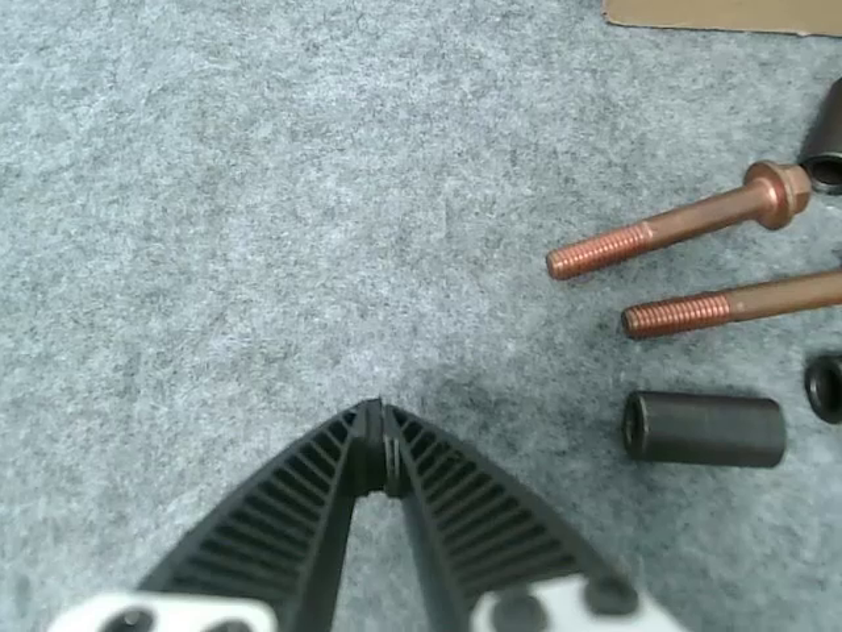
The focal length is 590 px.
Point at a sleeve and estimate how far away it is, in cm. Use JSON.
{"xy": [705, 427], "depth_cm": 14.4}
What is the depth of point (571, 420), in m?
0.162
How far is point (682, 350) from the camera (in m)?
0.167
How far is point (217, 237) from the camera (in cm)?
18.9
